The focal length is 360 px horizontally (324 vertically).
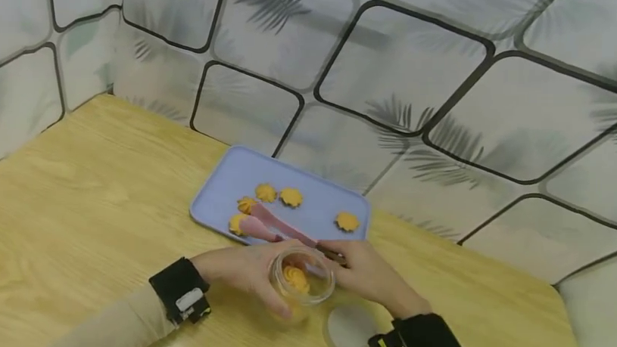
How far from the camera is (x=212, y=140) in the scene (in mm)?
719

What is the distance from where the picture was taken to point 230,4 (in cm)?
52.5

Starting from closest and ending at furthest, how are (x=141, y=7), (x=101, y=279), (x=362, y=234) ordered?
(x=101, y=279)
(x=141, y=7)
(x=362, y=234)

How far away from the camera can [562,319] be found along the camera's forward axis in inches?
29.79

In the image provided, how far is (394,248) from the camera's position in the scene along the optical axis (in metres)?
0.741

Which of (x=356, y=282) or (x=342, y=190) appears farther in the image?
(x=342, y=190)

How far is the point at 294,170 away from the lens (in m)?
0.733

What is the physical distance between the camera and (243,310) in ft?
1.776

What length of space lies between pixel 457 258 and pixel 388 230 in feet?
0.456

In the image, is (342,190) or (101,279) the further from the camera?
(342,190)

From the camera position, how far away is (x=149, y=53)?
602 millimetres

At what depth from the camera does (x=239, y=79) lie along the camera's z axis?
0.624m

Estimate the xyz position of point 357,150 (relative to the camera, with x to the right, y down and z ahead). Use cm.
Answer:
(8.6, -4.9, 68.8)

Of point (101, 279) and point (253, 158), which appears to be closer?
point (101, 279)

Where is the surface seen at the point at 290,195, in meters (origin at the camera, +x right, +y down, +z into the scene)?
(-0.035, 0.044, 0.687)

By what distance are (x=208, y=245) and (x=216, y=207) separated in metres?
0.073

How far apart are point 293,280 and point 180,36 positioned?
0.464 meters

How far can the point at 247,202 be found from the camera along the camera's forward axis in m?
0.634

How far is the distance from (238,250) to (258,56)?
1.129 ft

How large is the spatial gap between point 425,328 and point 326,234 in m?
0.232

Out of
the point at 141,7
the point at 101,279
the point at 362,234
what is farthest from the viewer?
the point at 362,234

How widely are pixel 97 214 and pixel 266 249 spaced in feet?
0.879

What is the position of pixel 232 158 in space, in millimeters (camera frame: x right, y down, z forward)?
(-149, -32, 697)
